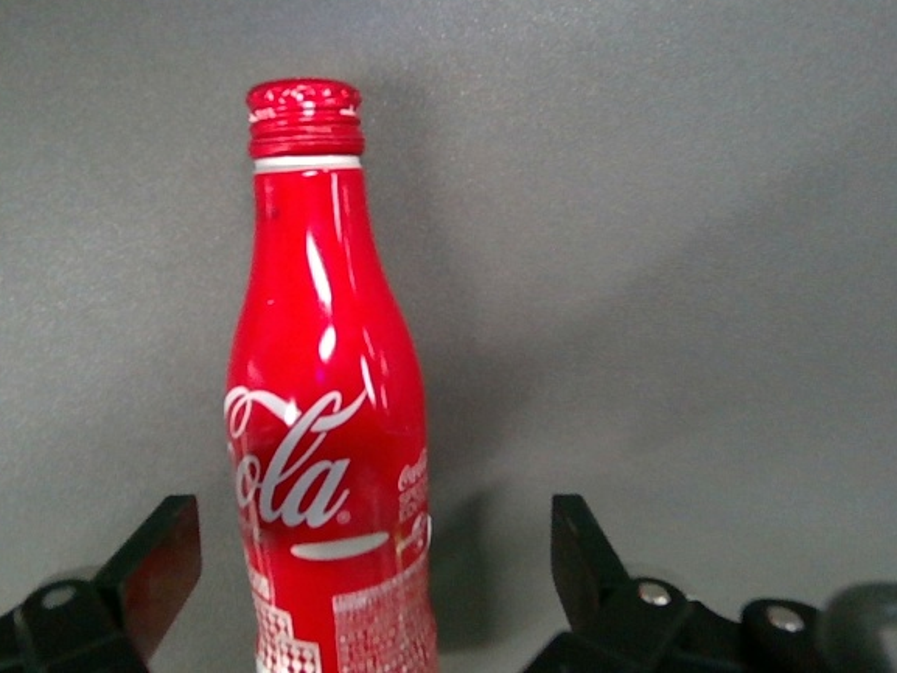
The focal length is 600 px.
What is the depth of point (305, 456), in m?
0.123
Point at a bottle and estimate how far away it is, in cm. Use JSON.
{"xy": [322, 440], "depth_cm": 12.2}
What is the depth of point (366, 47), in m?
0.169
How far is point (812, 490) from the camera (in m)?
0.191
